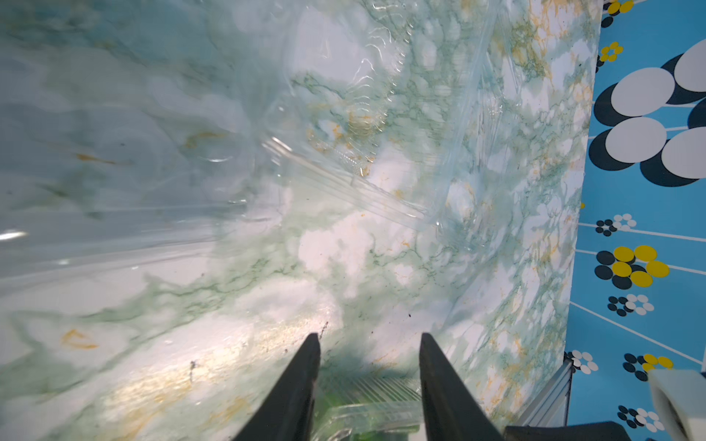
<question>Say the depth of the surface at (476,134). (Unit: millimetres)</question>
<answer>Approx. 255 mm.</answer>
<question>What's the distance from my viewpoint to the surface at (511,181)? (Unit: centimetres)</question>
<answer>Approx. 31.0 cm.</answer>
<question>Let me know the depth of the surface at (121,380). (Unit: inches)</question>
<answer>Approx. 4.4 in.</answer>
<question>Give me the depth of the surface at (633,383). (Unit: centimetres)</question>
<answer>Approx. 49.1 cm.</answer>
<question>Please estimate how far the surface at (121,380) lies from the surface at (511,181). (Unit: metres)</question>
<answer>Approx. 0.371 m.</answer>
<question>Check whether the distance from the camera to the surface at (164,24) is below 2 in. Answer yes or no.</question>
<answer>No.</answer>
